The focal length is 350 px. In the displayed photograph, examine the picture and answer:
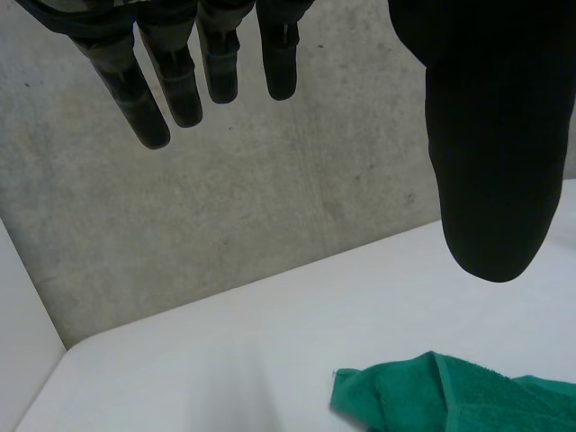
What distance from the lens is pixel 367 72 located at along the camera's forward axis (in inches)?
28.30

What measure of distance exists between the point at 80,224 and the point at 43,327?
7.63 inches

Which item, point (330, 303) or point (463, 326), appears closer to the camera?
point (463, 326)

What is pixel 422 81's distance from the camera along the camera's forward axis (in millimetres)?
752

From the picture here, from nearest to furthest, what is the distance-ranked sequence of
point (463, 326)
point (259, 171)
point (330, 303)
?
point (463, 326), point (330, 303), point (259, 171)

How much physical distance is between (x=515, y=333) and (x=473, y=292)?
106 mm

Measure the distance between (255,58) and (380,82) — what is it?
0.262 m

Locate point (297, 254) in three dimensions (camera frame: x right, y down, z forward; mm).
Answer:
(19, 77, 769)

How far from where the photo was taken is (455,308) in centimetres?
49.4

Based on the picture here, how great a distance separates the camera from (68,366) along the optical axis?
610 mm

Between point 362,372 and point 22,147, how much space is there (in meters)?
0.656

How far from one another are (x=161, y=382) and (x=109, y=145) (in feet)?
1.370

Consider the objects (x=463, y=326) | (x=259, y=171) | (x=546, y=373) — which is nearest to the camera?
(x=546, y=373)

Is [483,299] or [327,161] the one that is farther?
[327,161]

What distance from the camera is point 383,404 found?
0.337 m

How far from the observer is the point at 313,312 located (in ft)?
1.895

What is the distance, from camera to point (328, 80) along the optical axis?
704 millimetres

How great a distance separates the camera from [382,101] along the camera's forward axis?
0.739 meters

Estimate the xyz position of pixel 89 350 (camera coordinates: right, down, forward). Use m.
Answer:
(-0.368, 0.243, 0.647)

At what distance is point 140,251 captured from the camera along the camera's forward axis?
692mm

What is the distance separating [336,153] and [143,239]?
0.425 m

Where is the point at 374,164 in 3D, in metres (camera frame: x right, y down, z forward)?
(0.186, -0.119, 0.765)

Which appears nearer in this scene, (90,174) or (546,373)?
(546,373)
